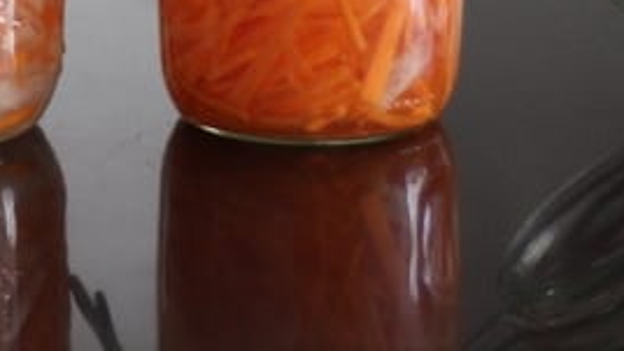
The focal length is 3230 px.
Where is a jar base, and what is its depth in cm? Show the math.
Pixel: (308, 138)
Edge pixels: (182, 119), (434, 124)
Span in pixels = sqrt((434 - 182)^2 + (124 - 119)^2) = 252 px
True span ≈ 6.3 cm
Depth = focal length * true span / span in pixels = 3230 * 6.3 / 252 = 80.8 cm
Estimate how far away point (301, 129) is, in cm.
80.9
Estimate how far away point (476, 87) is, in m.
0.87
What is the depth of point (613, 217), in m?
0.78
